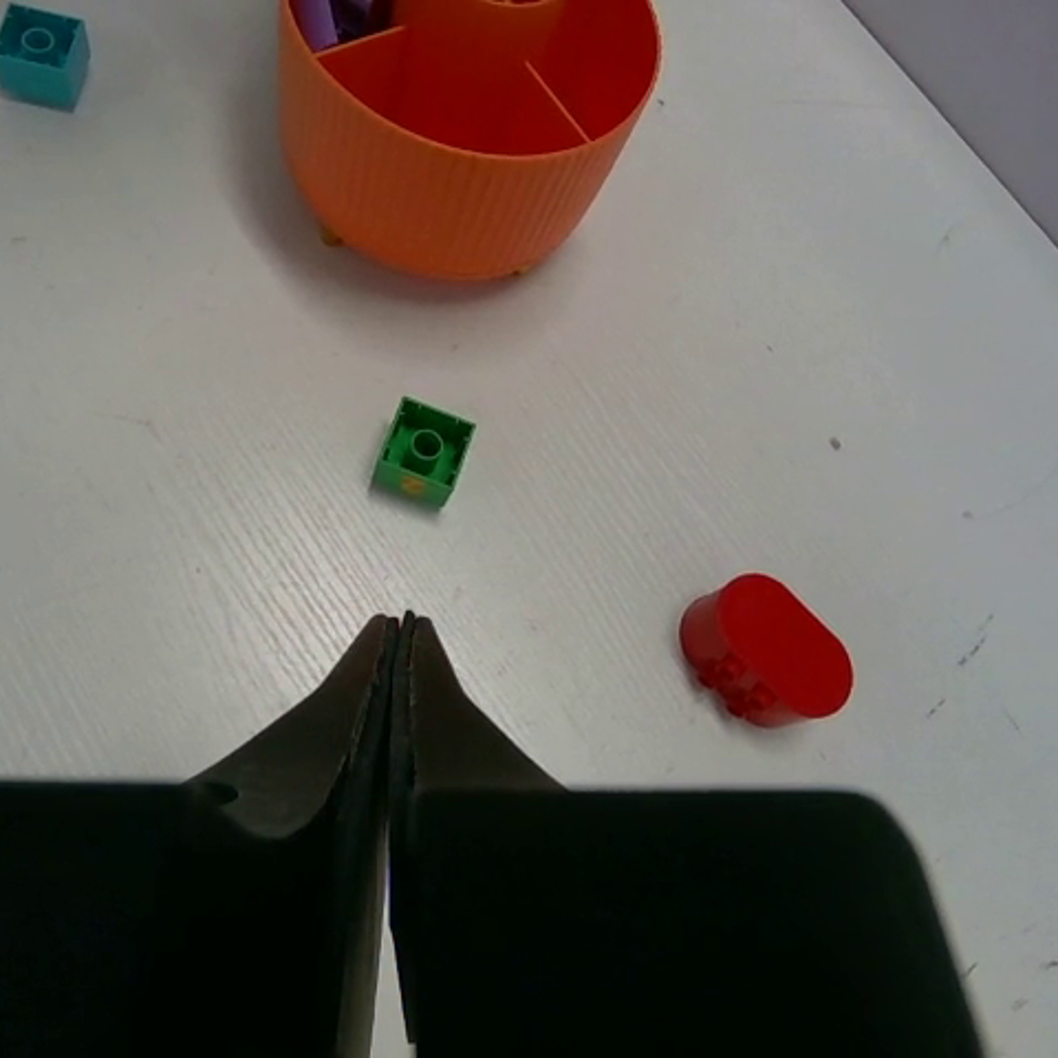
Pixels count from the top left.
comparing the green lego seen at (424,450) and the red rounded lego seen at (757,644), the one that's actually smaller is the green lego.
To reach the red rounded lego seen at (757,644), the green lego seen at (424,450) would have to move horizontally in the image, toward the right.
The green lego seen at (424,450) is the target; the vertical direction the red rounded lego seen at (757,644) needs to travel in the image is up.
